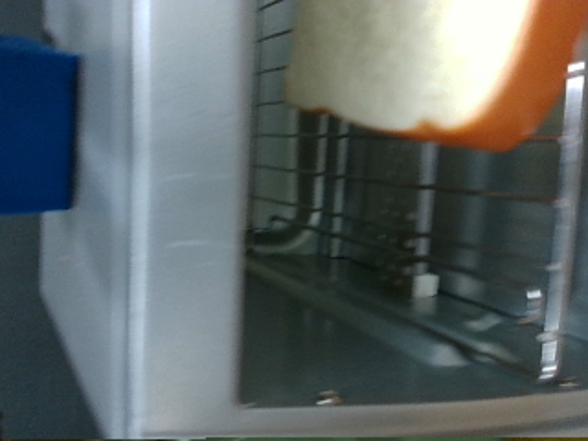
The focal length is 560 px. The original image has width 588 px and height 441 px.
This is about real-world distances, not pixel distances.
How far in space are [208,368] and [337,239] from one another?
234 millimetres

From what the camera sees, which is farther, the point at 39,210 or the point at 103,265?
the point at 39,210

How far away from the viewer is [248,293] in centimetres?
25.6

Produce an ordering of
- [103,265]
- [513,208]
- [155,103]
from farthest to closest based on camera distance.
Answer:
[513,208]
[103,265]
[155,103]

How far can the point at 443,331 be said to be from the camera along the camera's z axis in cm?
20.4

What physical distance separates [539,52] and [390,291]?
0.496 feet

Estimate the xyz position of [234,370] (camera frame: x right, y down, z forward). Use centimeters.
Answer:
(-1.6, 3.6, 13.3)

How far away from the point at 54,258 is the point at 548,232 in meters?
0.20

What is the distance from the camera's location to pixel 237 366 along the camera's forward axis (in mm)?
134

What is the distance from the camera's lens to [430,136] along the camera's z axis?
0.18 m

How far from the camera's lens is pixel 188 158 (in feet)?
0.41

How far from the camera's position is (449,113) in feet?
0.54

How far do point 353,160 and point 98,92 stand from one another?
207 mm

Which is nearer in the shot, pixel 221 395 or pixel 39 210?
pixel 221 395

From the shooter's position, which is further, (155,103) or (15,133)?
(15,133)

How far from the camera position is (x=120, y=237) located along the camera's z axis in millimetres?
133

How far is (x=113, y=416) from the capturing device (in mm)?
140

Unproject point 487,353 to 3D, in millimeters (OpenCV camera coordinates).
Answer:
(60, 44, 185)

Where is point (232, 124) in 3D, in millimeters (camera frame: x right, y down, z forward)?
(-16, -22, 127)

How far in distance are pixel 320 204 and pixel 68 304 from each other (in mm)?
194

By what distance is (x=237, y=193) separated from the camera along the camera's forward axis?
12.9cm

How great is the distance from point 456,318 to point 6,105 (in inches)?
6.95

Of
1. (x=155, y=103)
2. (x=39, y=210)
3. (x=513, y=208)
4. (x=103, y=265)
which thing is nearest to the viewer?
(x=155, y=103)
